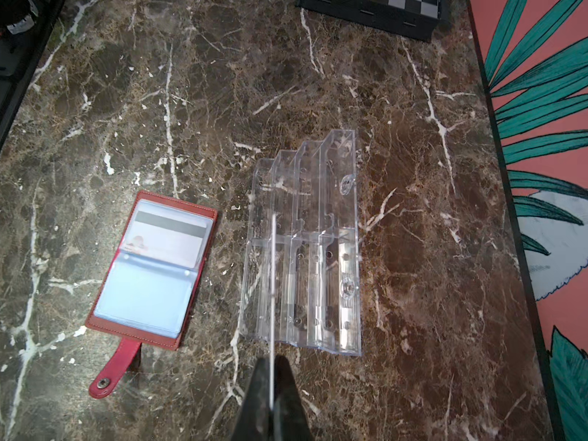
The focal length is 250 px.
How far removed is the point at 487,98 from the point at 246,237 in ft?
1.58

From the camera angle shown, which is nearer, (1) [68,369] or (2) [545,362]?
(1) [68,369]

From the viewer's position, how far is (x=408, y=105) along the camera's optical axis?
422 millimetres

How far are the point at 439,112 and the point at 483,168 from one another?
0.347ft

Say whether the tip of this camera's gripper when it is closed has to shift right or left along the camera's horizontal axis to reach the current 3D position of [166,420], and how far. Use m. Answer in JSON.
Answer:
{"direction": "left", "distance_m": 0.124}

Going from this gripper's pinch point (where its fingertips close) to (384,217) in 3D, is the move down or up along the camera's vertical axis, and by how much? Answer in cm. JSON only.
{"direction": "up", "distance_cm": 5.7}

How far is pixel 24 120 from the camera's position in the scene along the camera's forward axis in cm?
30.2

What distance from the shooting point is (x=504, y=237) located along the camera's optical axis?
0.38m

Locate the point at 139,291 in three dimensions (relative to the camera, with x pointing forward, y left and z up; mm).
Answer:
(262, 176, -76)

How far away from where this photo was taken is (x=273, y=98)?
1.255ft

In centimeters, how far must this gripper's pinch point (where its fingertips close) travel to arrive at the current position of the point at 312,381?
22.0

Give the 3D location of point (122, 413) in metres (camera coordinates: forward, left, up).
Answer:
(0.234, 0.179, -0.187)

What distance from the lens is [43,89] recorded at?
0.32 metres

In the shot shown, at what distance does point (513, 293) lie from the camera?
0.35m

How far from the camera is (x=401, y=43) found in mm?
462

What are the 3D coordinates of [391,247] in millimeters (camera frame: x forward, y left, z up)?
(344, -127, -34)

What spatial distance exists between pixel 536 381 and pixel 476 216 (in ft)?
0.65

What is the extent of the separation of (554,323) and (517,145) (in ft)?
0.81

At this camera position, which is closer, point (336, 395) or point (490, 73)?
point (336, 395)

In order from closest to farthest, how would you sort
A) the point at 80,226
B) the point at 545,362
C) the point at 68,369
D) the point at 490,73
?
1. the point at 68,369
2. the point at 80,226
3. the point at 545,362
4. the point at 490,73

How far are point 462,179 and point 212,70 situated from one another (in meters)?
0.41

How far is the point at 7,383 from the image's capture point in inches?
8.70

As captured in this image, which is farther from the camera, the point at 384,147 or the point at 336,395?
the point at 384,147

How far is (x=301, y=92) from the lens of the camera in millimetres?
395

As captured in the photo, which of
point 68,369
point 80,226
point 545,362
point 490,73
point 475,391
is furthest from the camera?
point 490,73

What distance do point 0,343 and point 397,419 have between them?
0.44m

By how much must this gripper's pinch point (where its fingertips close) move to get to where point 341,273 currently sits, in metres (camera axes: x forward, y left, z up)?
(0.138, -0.052, 0.007)
